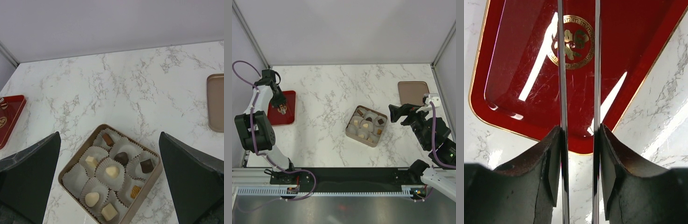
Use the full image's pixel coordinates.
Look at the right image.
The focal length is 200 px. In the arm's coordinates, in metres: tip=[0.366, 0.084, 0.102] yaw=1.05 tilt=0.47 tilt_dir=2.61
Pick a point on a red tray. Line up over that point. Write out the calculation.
Red tray: pixel (519, 59)
Going straight down, the gripper lands at: (580, 91)
Error right in the picture ≈ -0.066 m
Error up in the picture ≈ 0.038 m
Picture right, in the arm's axes = (cos(yaw), sin(yaw)) = (cos(1.05), sin(1.05)) = (0.498, 0.867)
Picture up, in the arm's axes = (-sin(yaw), cos(yaw)) = (-0.867, 0.498)
Move = error right * picture right + error up * picture up = -0.066 * (0.498, 0.867) + 0.038 * (-0.867, 0.498) = (-0.066, -0.038) m
Goal = tip + move = (0.366, 0.084) + (-0.066, -0.038) = (0.300, 0.046) m
Distance to move = sqrt((-0.066)^2 + (-0.038)^2) = 0.076 m
Lined up to begin with (within 0.02 m)? 0.076 >= 0.02, so no
